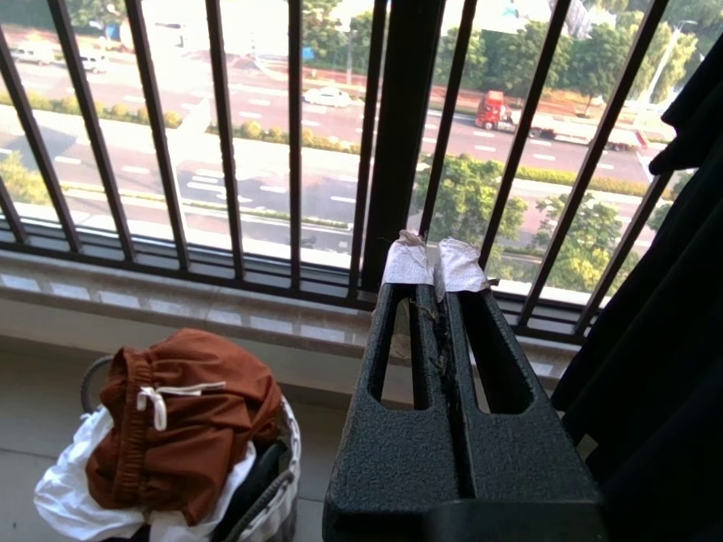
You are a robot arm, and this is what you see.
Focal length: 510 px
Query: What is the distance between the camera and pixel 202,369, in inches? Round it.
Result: Estimated at 34 inches.
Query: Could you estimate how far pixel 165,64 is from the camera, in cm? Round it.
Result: The depth is 89 centimeters.
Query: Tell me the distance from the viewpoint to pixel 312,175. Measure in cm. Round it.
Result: Roughly 102 centimeters.
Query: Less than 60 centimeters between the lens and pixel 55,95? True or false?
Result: False
